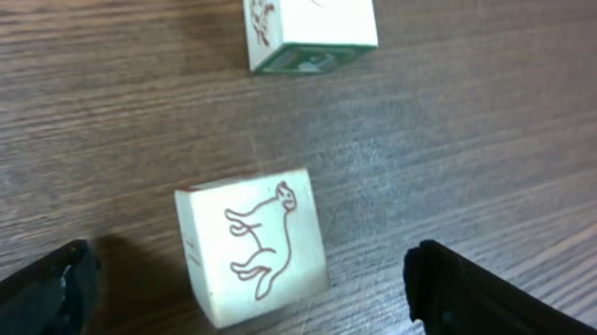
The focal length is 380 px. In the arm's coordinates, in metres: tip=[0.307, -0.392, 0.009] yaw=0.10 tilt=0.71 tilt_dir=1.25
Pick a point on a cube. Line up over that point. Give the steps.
Cube: pixel (254, 252)
Where the gripper would land: (254, 260)
Error right in the image ≈ -0.004 m
Error up in the image ≈ 0.003 m
Image right, in the arm's axes = (cos(yaw), sin(yaw)) = (cos(0.10), sin(0.10)) = (0.995, 0.100)
Image up, in the arm's axes = (-sin(yaw), cos(yaw)) = (-0.100, 0.995)
Move = error right * image right + error up * image up = -0.004 * (0.995, 0.100) + 0.003 * (-0.100, 0.995) = (-0.004, 0.003) m
Target = tip + move = (0.307, -0.392) + (-0.004, 0.003) = (0.303, -0.389) m
Length of the move = sqrt((-0.004)^2 + 0.003^2) = 0.005 m
Lined up to begin with (within 0.02 m)? 0.005 < 0.02, so yes
